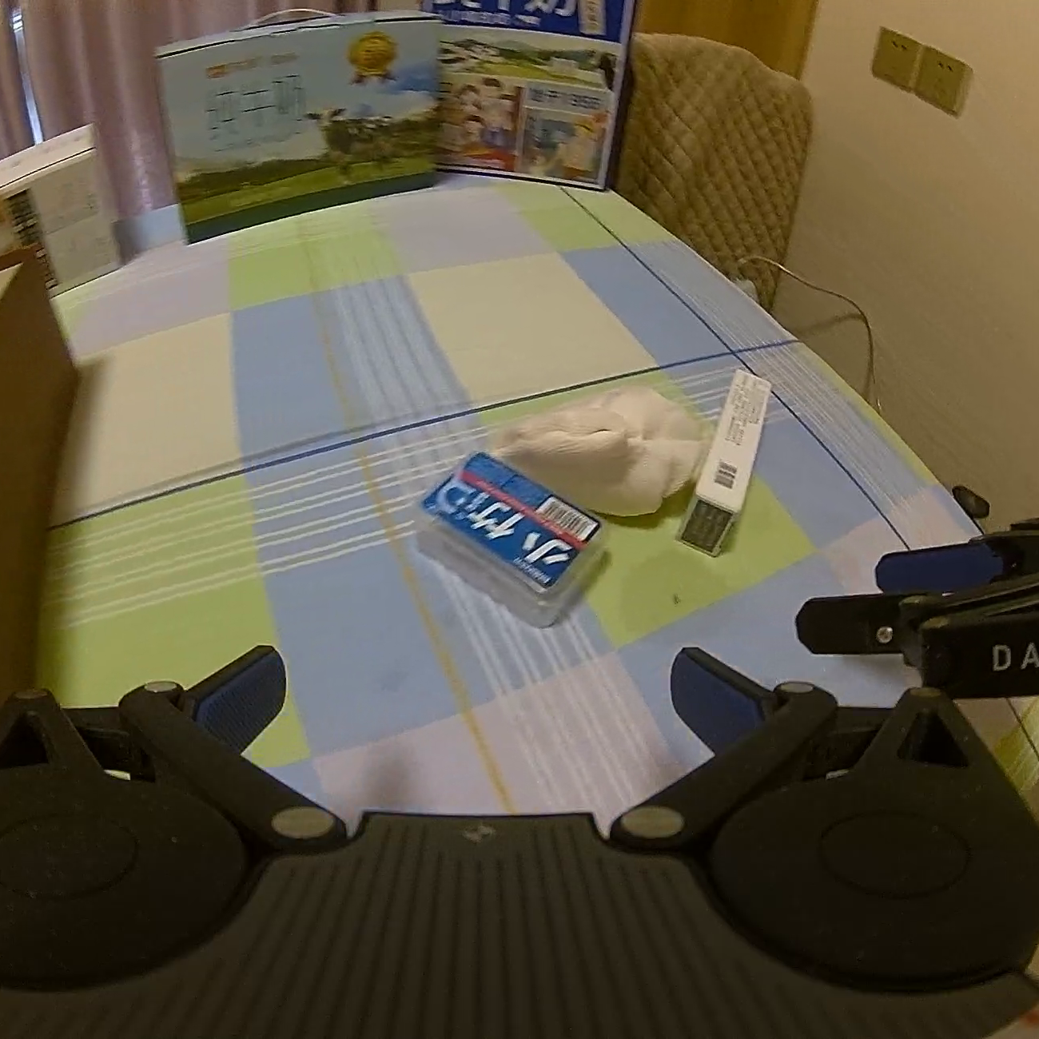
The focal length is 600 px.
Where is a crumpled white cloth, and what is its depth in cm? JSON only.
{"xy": [607, 450], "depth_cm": 27.0}
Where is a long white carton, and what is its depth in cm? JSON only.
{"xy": [727, 464], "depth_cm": 30.1}
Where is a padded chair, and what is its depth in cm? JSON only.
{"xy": [719, 153], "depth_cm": 73.3}
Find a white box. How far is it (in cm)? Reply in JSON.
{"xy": [24, 208], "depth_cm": 36.2}
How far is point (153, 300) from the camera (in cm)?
43.8
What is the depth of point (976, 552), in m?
0.165
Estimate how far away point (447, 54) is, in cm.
51.1
